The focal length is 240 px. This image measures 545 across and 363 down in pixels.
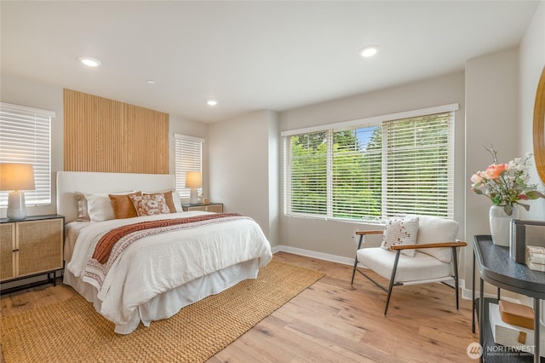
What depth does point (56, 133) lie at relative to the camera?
327 centimetres

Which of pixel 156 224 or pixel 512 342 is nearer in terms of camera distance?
pixel 512 342

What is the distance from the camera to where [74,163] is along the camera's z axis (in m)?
3.42

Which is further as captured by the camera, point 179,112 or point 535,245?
point 179,112

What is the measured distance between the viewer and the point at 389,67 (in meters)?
2.72

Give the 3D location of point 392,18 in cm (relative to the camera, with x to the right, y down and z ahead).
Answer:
(95, -130, 191)

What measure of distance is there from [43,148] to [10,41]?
4.71 feet

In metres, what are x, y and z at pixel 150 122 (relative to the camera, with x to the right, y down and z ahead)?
(-2.19, -1.06, 4.30)

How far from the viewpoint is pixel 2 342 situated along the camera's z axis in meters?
1.89

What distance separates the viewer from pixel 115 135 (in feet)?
12.6

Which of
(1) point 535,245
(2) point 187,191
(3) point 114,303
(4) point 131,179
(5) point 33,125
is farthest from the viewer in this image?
(2) point 187,191

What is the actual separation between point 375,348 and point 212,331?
1.31 meters

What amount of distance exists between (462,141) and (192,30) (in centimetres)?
313

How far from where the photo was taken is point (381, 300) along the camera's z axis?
8.40 feet

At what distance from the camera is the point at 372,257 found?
8.57 ft

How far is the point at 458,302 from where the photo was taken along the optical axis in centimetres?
242

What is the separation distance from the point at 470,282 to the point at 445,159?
1399mm

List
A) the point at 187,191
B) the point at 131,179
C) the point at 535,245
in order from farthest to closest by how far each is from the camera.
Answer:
1. the point at 187,191
2. the point at 131,179
3. the point at 535,245

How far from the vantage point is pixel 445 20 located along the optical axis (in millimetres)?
1938

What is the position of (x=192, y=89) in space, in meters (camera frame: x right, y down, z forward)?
(-1.13, -1.28, 3.36)

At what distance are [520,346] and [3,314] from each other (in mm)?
4066

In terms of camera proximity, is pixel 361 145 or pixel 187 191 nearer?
pixel 361 145

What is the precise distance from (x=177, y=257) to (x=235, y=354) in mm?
952
